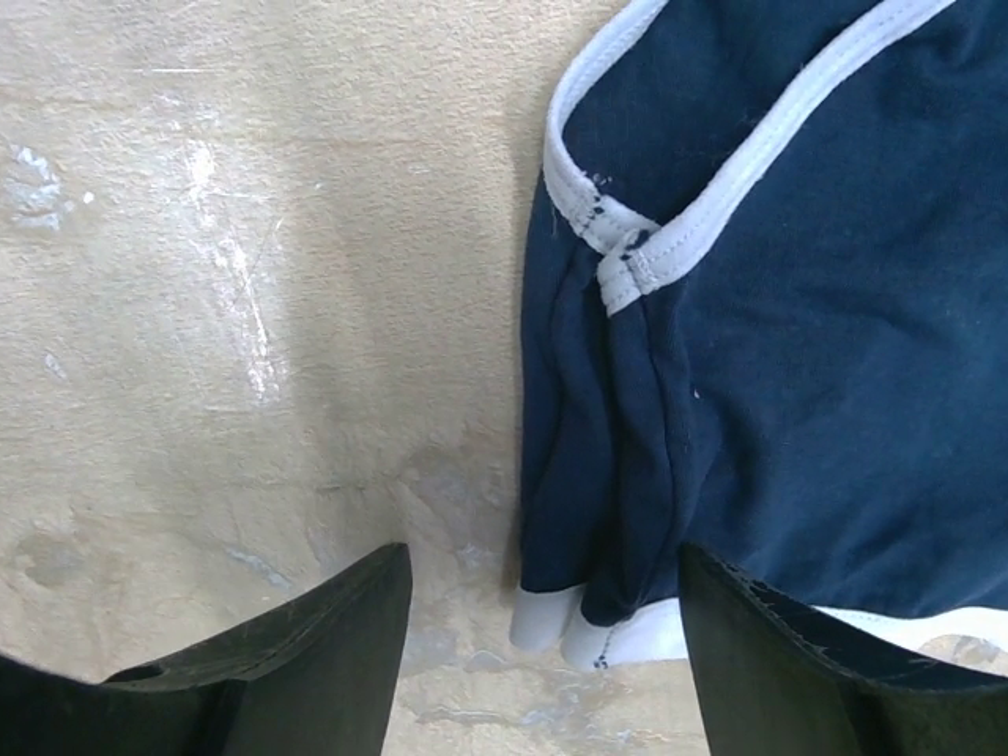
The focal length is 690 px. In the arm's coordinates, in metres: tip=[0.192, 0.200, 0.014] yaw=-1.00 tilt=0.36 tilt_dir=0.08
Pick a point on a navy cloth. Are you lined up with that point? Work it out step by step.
Navy cloth: at (882, 408)
Spot straight below the gripper: (541, 549)
Error right in the image ≈ 0.075 m
Error up in the image ≈ 0.028 m
Image right, in the arm's axes = (cos(yaw), sin(yaw)) = (cos(-1.00), sin(-1.00)) = (0.540, -0.841)
Image up, in the arm's axes = (-sin(yaw), cos(yaw)) = (0.841, 0.540)
Move = error right × image right + error up × image up = 0.075 × (0.540, -0.841) + 0.028 × (0.841, 0.540) = (0.064, -0.048) m
Goal = tip + move = (0.192, 0.200) + (0.064, -0.048) = (0.256, 0.152) m
Distance to move = √(0.064² + (-0.048)²) = 0.080 m
Lined up (within 0.02 m)? 0.080 ≥ 0.02, so no
